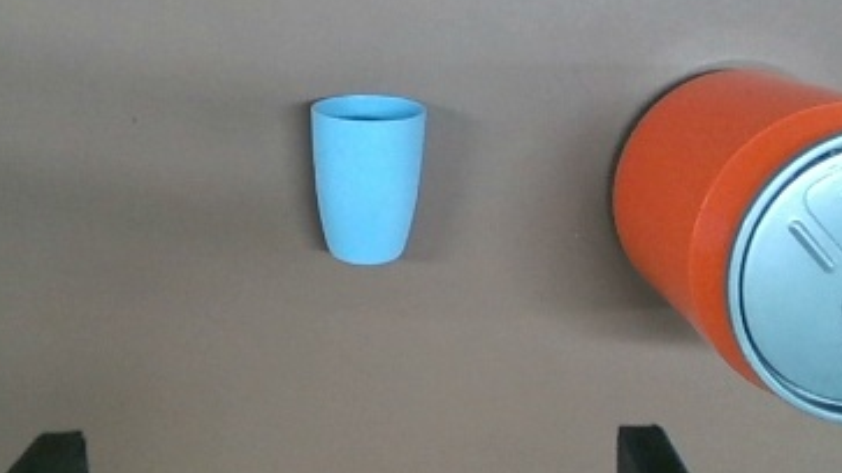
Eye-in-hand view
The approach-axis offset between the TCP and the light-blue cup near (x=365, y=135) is 428 millimetres.
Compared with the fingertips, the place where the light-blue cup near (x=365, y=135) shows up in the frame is higher.
